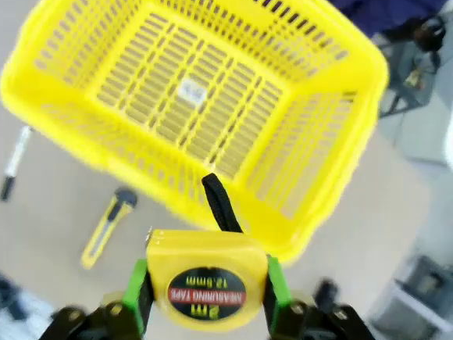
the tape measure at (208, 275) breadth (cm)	5.2
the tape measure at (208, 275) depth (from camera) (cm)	11.9
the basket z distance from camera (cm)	41.0
